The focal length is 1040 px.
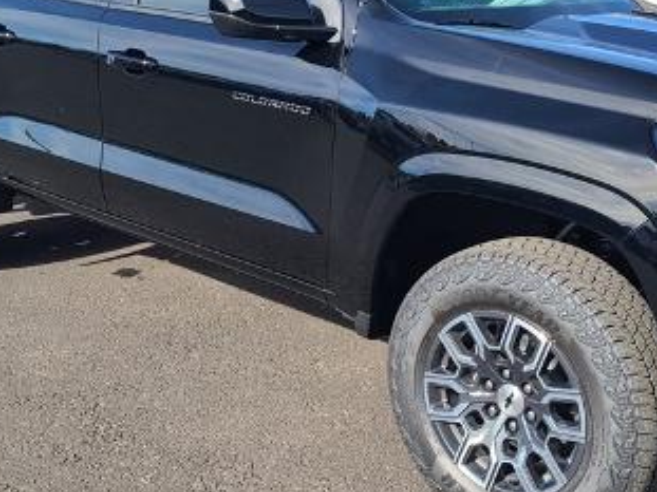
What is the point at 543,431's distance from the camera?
2.87 metres

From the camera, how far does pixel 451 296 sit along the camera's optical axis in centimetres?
292

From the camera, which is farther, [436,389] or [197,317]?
[197,317]

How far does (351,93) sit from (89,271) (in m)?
2.58

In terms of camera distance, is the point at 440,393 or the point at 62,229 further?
the point at 62,229

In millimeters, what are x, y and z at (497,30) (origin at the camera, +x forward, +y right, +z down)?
(3129, 513, -655)

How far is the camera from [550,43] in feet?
9.67

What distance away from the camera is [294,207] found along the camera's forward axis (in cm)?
339

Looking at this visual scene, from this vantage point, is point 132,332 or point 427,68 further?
point 132,332

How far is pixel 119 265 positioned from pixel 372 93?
105 inches

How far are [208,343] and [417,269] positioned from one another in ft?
4.44

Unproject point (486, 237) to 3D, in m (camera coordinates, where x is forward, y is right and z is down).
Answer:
(3.23, 0.49, -0.03)

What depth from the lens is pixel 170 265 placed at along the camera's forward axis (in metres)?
5.39

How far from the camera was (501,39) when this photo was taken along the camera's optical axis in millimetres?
2948

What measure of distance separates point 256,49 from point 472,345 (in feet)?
3.94

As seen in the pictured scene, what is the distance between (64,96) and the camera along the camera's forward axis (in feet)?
13.7

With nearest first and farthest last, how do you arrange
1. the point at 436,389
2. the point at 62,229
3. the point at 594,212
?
1. the point at 594,212
2. the point at 436,389
3. the point at 62,229

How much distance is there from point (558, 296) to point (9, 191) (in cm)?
301

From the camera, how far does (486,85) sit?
2845 millimetres

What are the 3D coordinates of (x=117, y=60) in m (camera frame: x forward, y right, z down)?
(3.87, -0.77, -0.68)

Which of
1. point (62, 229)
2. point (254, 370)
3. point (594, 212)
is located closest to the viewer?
point (594, 212)

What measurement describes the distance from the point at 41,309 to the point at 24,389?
0.86 metres

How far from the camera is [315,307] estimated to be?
15.6 ft
